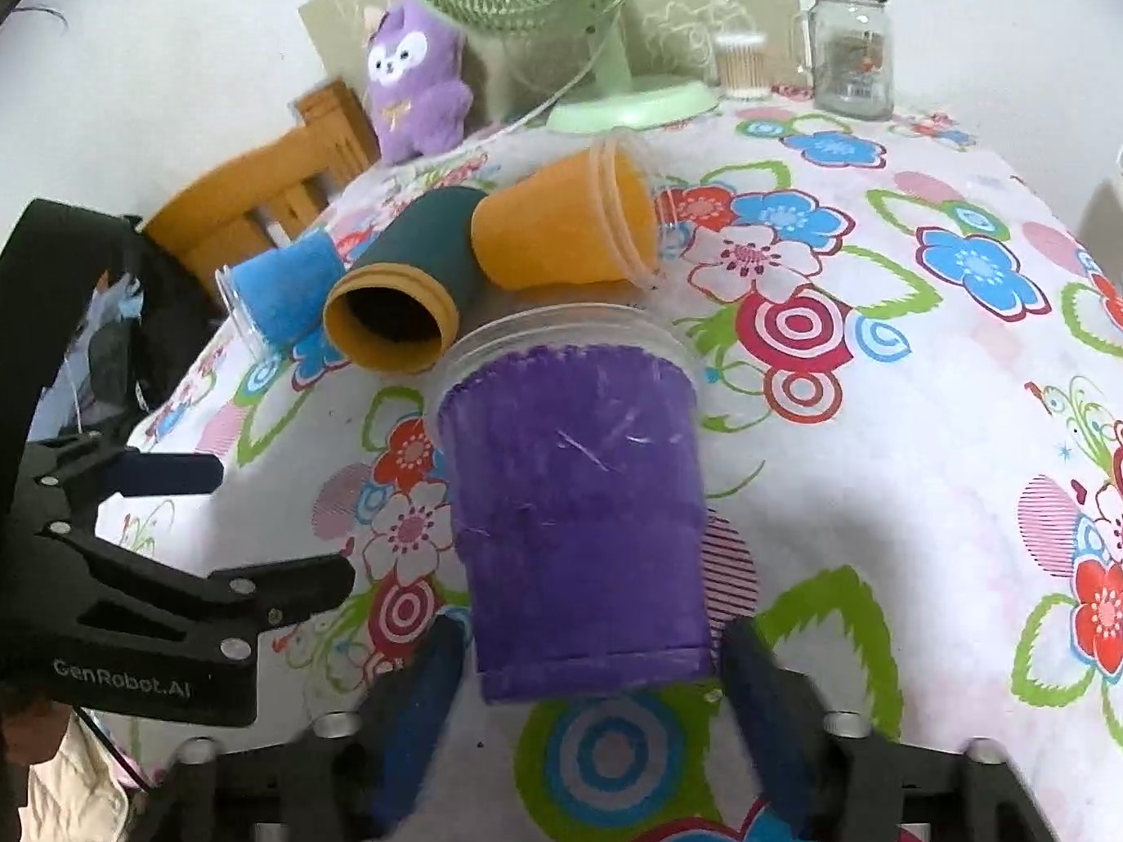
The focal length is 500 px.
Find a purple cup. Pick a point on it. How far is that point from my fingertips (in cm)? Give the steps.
Where the fingertips would meet: pixel (594, 635), depth ≈ 12.9 cm
Purple cup: pixel (579, 519), depth ≈ 10.2 cm
Forward = object depth − fingertip depth = 10.2 − 12.9 = -2.7 cm
Right of the fingertips ≈ -0.3 cm
Down from the fingertips ≈ -3.2 cm
Distance = √(forward² + right² + down²) = √((-2.7)² + (-0.3)² + (-3.2)²) = 4.2 cm
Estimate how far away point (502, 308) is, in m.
0.237
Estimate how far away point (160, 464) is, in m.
0.155
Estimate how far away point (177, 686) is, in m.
0.073
